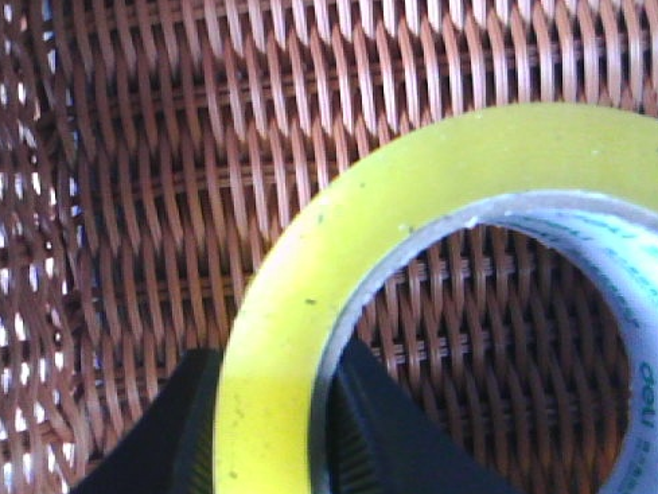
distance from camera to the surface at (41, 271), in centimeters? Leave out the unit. 16.7
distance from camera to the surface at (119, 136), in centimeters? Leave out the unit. 17.0
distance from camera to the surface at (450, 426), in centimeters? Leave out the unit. 17.7
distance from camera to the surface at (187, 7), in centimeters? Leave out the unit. 16.7
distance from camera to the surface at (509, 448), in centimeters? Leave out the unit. 17.9
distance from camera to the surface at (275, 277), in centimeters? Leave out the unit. 9.6
